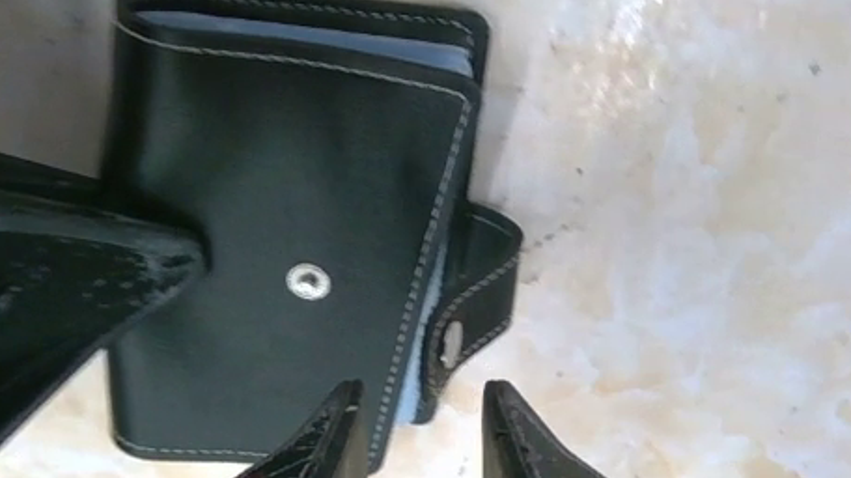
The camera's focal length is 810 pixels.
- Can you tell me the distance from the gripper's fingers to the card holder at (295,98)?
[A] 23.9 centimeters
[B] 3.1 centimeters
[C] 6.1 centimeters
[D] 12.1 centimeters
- C
